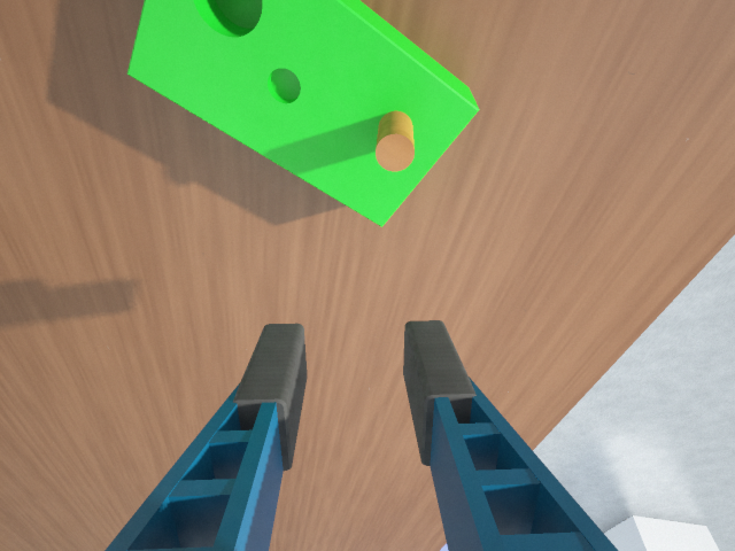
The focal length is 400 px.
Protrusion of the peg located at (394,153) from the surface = 0.7 in
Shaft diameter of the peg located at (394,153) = 0.4 in
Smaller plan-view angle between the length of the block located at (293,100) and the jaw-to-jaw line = 33 deg
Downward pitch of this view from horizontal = 50 deg
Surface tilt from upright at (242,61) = 90 deg
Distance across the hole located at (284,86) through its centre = 0.4 in
